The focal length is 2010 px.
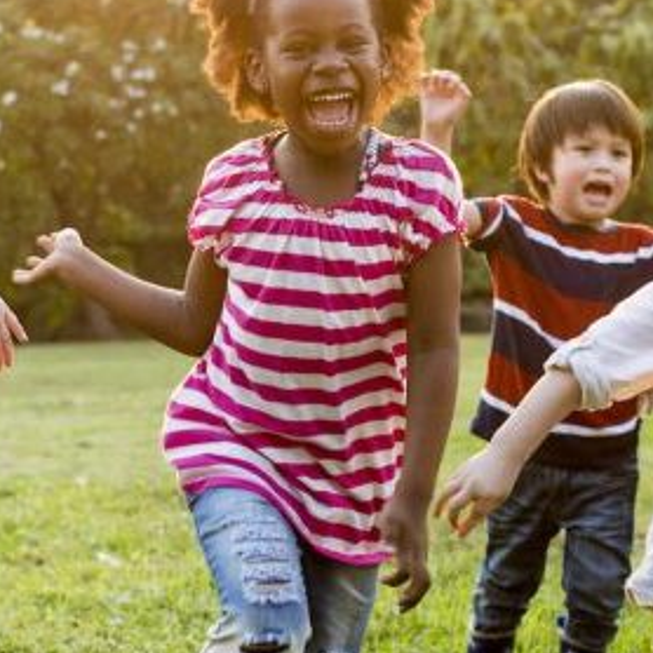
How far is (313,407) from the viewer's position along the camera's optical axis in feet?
11.9

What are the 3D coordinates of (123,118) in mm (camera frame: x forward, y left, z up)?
(23625, 2383, 2436)

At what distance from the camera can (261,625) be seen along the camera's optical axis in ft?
11.2

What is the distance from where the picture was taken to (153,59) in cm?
2402

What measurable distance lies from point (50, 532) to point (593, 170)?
3691mm

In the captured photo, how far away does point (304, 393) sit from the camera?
3.62 meters

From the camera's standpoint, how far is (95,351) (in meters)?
23.6

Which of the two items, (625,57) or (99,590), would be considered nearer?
(99,590)

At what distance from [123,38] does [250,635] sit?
2140 centimetres

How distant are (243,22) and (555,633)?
9.40 ft

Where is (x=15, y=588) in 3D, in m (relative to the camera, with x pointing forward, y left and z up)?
(6.93, 1.08, -0.91)

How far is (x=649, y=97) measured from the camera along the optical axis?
2411 cm

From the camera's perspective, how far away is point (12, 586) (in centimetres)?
700

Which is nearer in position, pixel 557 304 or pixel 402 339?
pixel 402 339

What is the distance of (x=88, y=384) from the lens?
17.7 metres

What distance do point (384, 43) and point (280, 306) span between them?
23.9 inches

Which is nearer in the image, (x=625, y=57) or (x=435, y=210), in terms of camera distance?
(x=435, y=210)

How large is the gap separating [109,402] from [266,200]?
1181 cm

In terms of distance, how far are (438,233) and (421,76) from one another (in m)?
0.62

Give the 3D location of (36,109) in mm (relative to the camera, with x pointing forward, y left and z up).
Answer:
(23455, 3379, 2529)

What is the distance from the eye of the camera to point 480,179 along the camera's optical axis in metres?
23.8

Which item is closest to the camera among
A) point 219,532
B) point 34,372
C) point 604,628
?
point 219,532

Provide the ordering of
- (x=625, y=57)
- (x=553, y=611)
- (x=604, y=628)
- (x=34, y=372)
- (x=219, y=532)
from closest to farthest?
(x=219, y=532) < (x=604, y=628) < (x=553, y=611) < (x=34, y=372) < (x=625, y=57)
